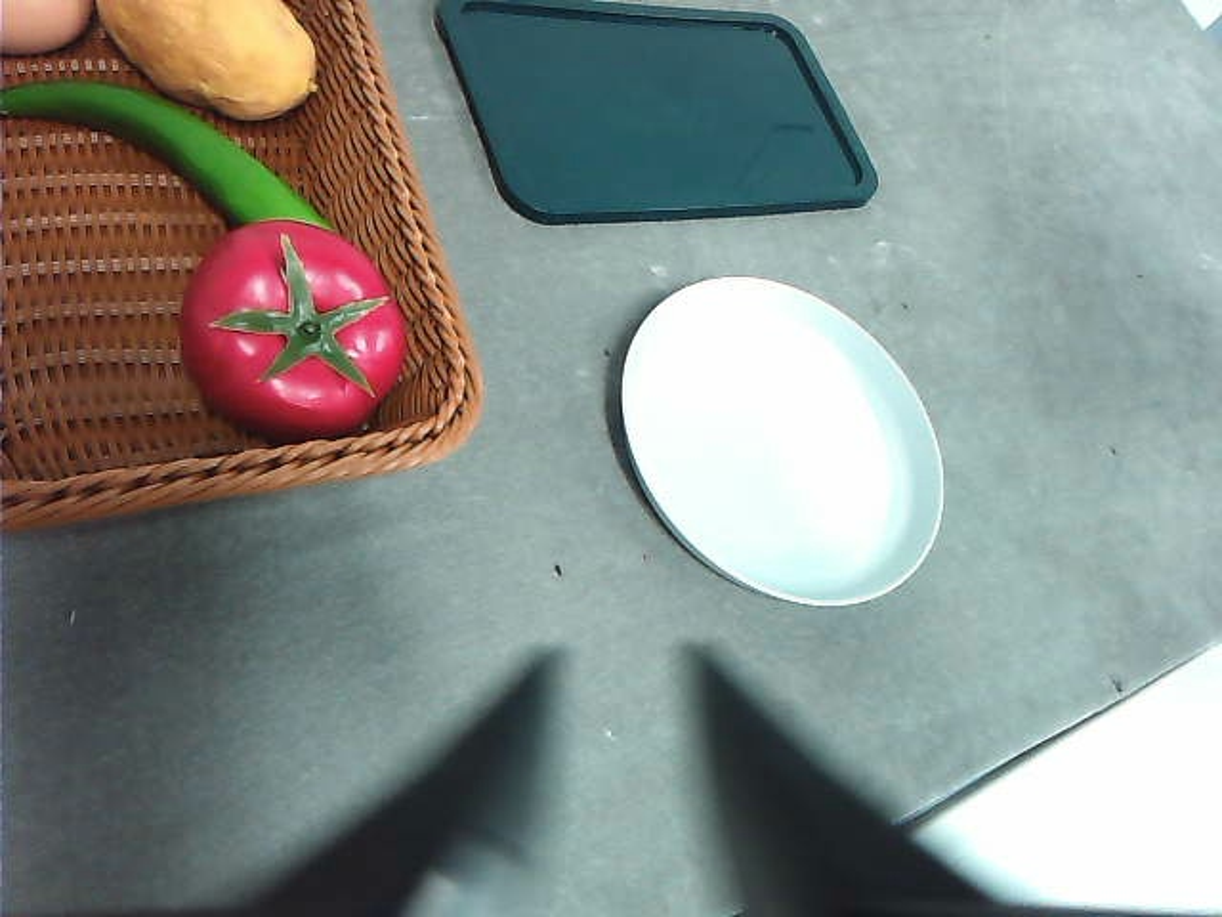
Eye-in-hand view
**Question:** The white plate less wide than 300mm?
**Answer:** yep

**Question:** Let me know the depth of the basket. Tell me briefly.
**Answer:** Estimated at 353mm.

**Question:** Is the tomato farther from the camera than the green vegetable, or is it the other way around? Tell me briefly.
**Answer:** The green vegetable, I'd say.

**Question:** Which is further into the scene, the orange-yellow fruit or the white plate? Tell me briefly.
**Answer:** I'd go with the white plate.

